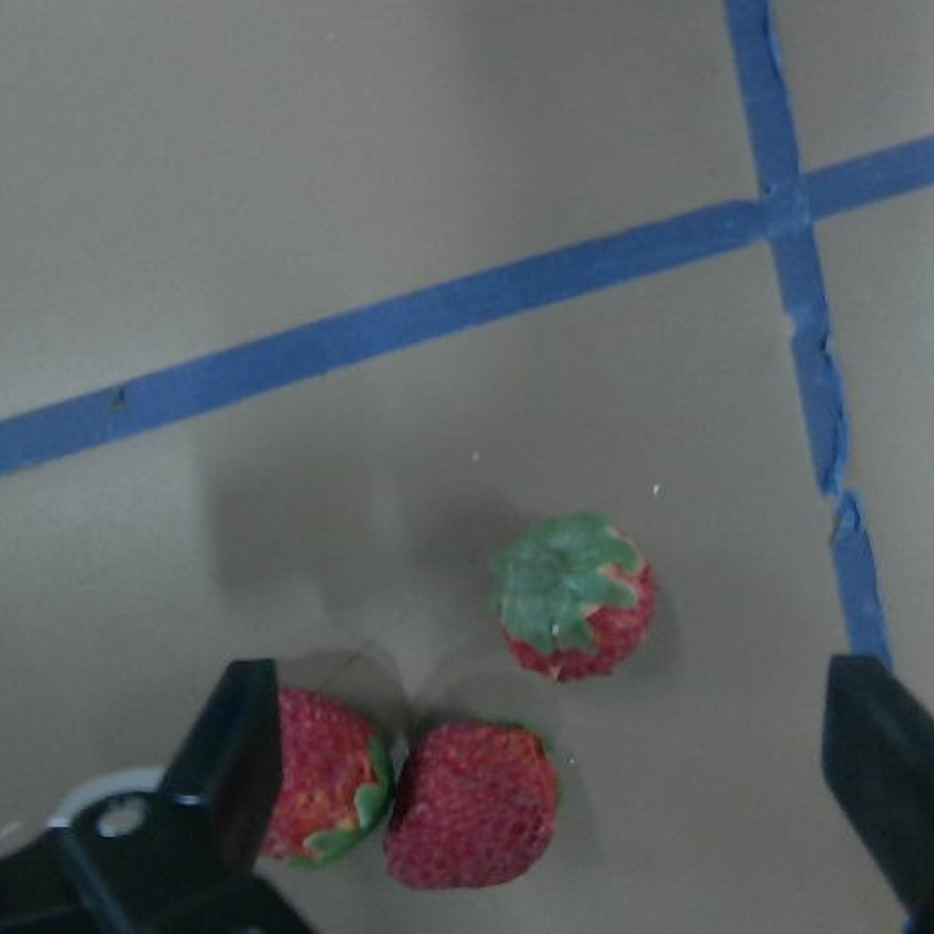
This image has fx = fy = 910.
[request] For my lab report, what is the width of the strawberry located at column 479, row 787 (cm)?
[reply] About 3.1 centimetres across.
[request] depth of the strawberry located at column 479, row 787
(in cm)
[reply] I'd say 17.2 centimetres.
